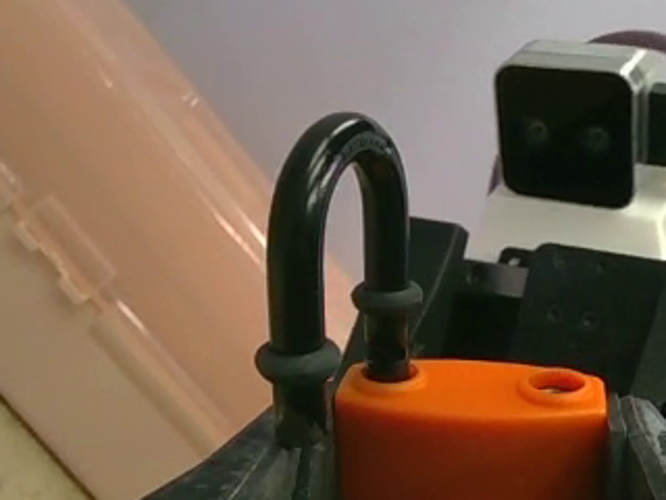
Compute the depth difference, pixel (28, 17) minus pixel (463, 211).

Approx. -16.8 cm

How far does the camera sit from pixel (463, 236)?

Approx. 23.6 cm

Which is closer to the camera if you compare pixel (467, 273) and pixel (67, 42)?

Pixel (467, 273)

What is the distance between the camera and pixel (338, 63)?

Approx. 87.7 cm

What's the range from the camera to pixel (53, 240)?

Approx. 64.9 cm

